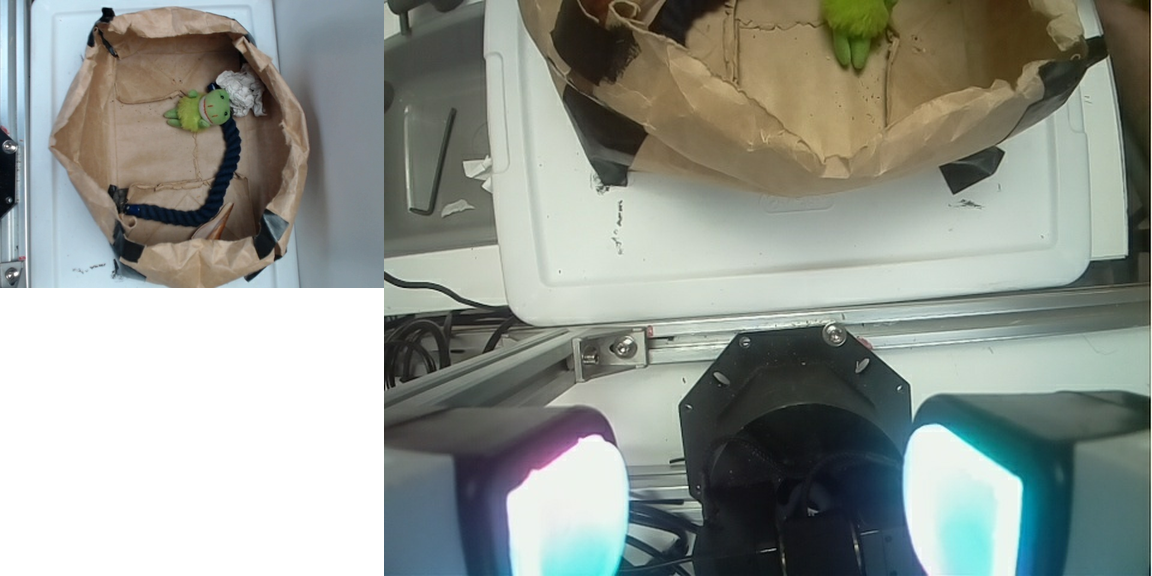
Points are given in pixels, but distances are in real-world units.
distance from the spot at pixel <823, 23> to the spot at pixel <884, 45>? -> 1.6 inches
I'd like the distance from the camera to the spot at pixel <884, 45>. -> The camera is 9.8 inches from the spot at pixel <884, 45>.
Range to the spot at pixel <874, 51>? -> The depth is 9.8 inches.
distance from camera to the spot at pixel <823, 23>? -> It's 9.8 inches away.
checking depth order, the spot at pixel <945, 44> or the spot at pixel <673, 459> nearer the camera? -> The spot at pixel <945, 44>.
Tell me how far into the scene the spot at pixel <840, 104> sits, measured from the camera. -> The depth is 9.9 inches.
